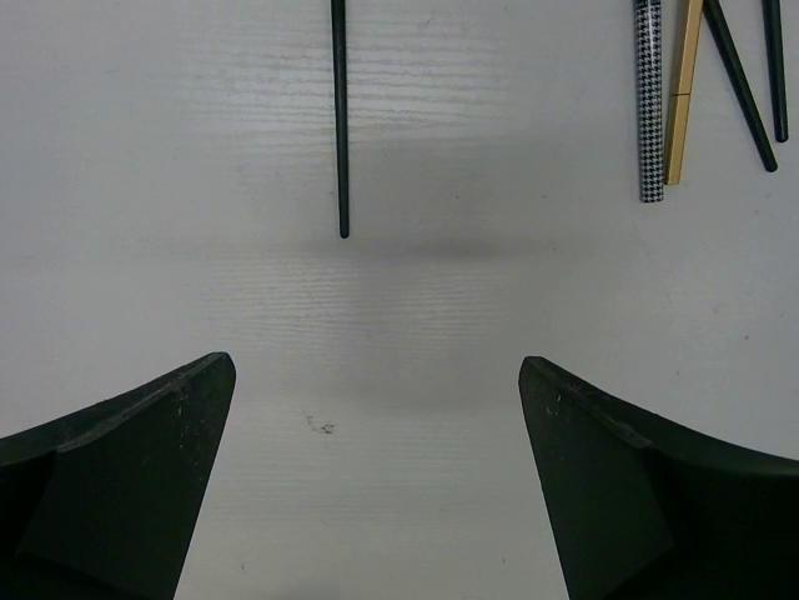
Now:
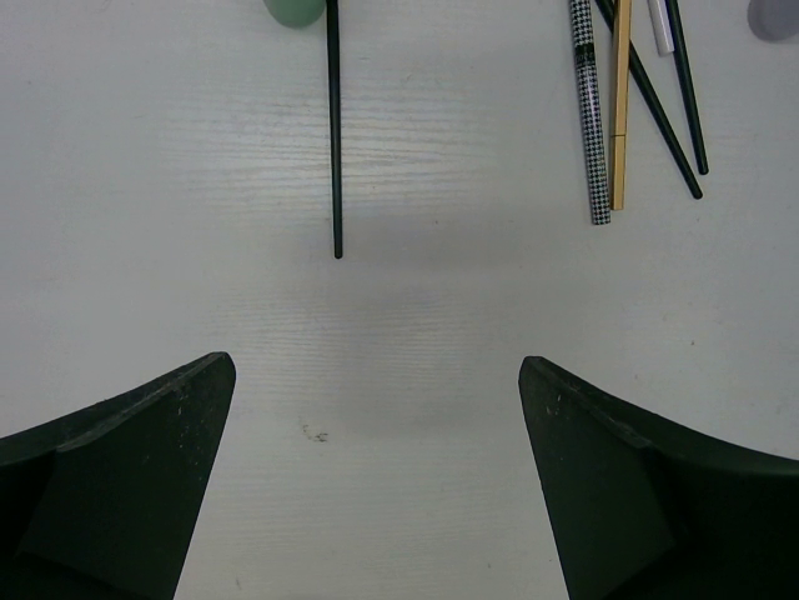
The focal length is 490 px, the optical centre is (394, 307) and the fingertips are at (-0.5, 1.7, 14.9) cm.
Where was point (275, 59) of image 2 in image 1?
out of view
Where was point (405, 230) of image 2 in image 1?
[421, 206]
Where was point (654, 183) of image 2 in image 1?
[720, 152]
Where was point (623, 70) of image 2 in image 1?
[696, 11]
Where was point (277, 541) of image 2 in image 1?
[282, 530]
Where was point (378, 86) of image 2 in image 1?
[392, 33]
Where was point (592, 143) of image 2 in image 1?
[648, 103]
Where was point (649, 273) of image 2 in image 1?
[704, 258]
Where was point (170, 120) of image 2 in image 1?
[147, 75]
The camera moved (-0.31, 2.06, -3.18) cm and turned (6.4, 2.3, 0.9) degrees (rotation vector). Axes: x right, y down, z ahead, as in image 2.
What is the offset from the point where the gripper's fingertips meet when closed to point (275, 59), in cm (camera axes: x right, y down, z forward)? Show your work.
Match in image 1: out of view, so can't triangulate
Depth ≈ 25.0 cm
Right of the camera ≈ -6.2 cm
Down from the camera ≈ -12.8 cm
Offset = (right, down, depth) - fingertips = (-6.2, -12.8, 25.0) - (-0.5, 1.7, 14.9) = (-5.7, -14.5, 10.1) cm
Between the fingers? no
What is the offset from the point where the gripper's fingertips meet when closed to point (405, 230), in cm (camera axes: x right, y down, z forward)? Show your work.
Match in image 1: (421, 206)
Lens distortion: small
With the camera's turn undone = (421, 206) rotated by (-6.4, -2.3, -0.9) degrees = (400, 262)
Disparity in y = 262 - 230 = 32 px
Pixels from centre = 262 - 307 = -45 px
Depth = (focal length · move down - pixels from centre · move ahead) / disparity = (490 · 2.06 - (-45) · (-3.18)) / 32 = (1009.4 - 143.1) / 32 = 866.3 / 32 = 27.1 cm
Right of the camera = (x - centre x) · depth / focal length = (405 - 394) · 27.1 / 490 = 0.6 cm
Down from the camera = (y - centre y) · depth / focal length = (230 - 307) · 27.1 / 490 = -4.3 cm
Offset = (right, down, depth) - fingertips = (0.6, -4.3, 27.1) - (-0.5, 1.7, 14.9) = (1.1, -6.0, 12.2) cm
Between the fingers? no
